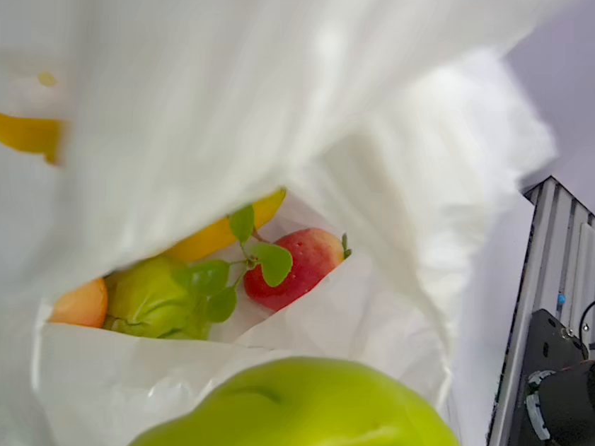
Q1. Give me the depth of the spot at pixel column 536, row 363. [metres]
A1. Roughly 0.445 metres

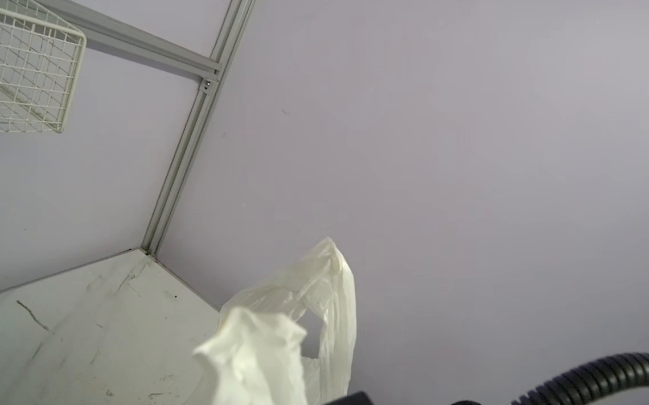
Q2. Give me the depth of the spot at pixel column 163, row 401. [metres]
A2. Roughly 0.509 metres

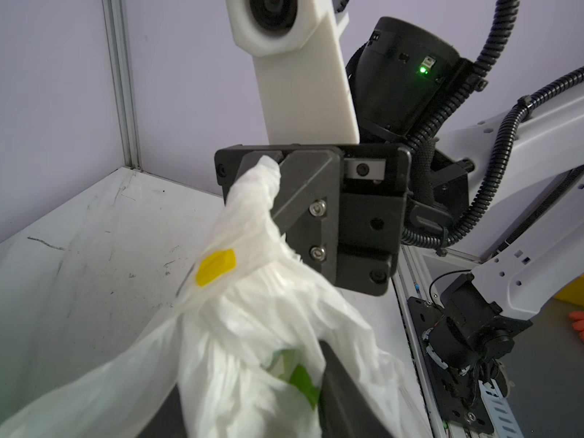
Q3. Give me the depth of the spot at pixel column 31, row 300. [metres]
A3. Roughly 0.314 metres

